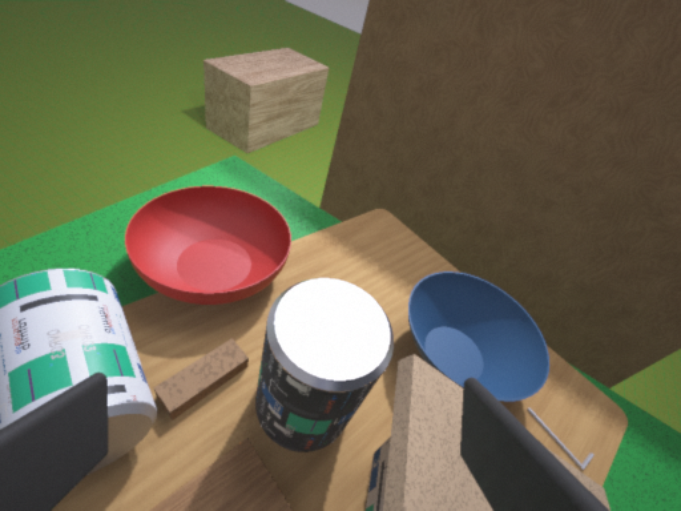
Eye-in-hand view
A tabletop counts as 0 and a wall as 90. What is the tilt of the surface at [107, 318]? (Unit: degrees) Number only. 50
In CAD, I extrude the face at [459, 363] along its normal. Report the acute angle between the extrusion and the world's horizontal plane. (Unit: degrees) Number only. 90
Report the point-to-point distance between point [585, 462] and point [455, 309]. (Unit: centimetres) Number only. 16
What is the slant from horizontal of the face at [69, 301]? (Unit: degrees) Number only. 21
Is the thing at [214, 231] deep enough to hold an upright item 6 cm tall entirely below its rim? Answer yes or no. no
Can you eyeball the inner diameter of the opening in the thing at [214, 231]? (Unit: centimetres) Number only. 14
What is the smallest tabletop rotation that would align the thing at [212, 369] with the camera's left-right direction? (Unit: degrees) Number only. 46
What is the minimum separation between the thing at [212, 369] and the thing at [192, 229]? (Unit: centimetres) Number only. 3
